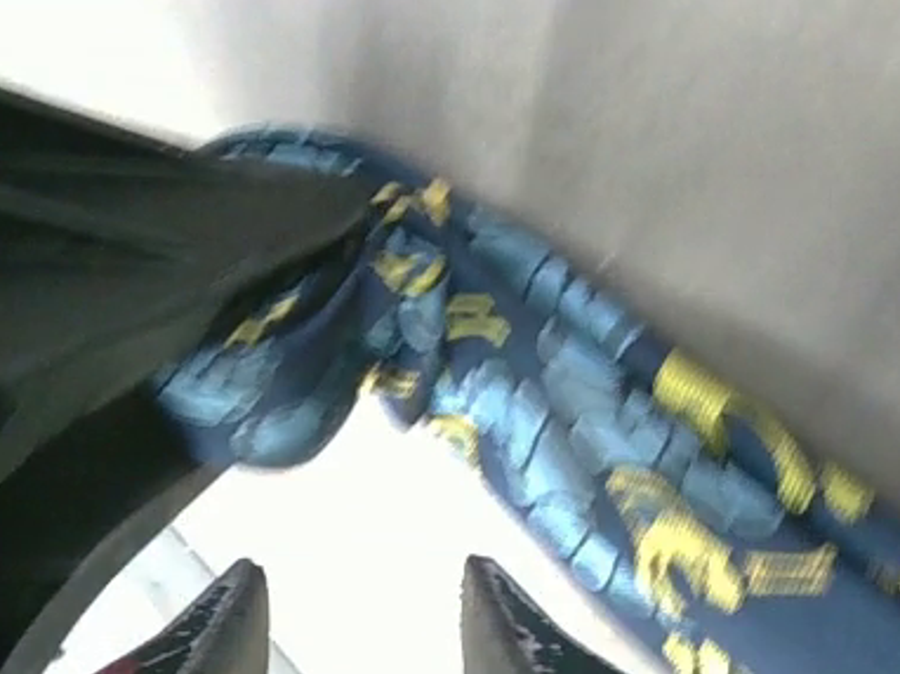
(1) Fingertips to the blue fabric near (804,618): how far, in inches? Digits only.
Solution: 2.6
